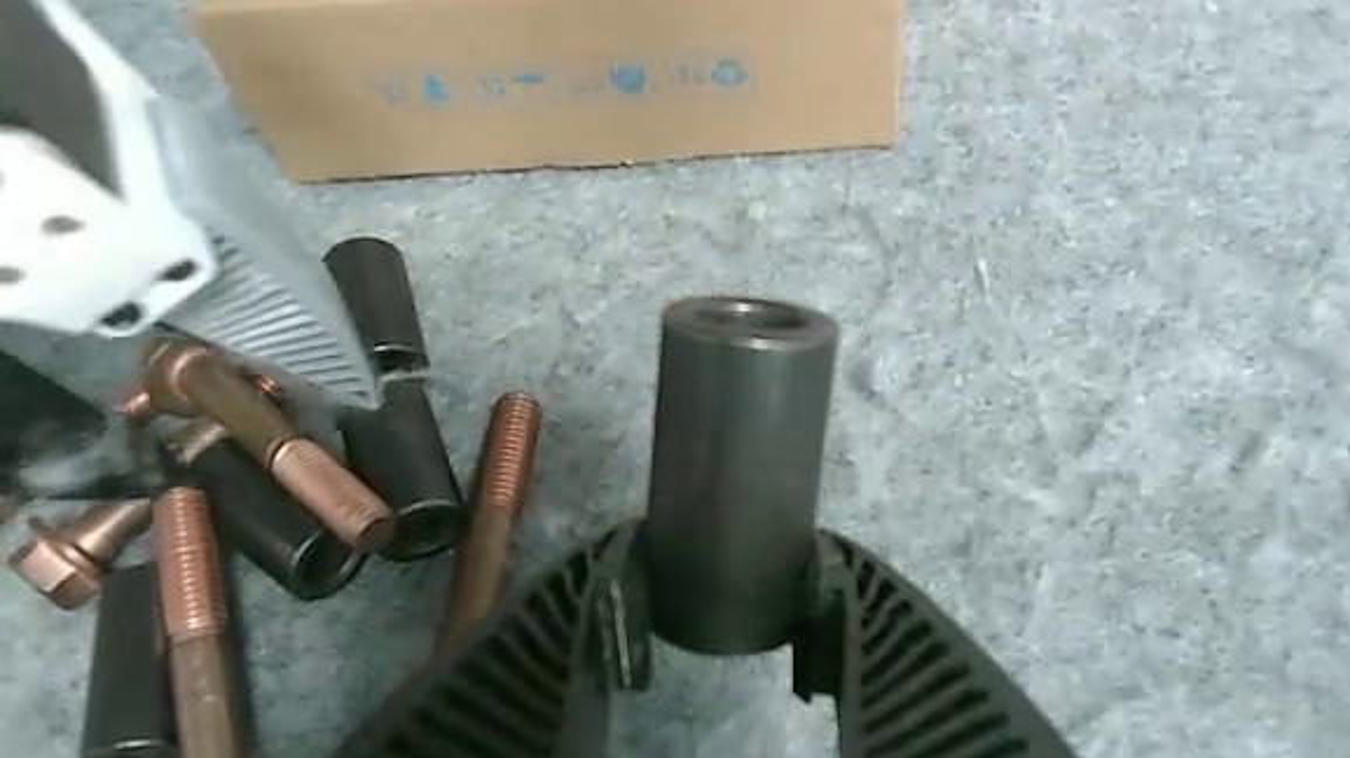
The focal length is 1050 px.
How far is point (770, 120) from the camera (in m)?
0.24
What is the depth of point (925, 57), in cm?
27.0
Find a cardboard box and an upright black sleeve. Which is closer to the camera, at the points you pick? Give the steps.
Cardboard box: at (562, 5), depth ≈ 21.3 cm
Upright black sleeve: at (740, 462), depth ≈ 10.7 cm
Compare the depths: 10.7 < 21.3
Closer to the camera: upright black sleeve
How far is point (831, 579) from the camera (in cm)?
11.4
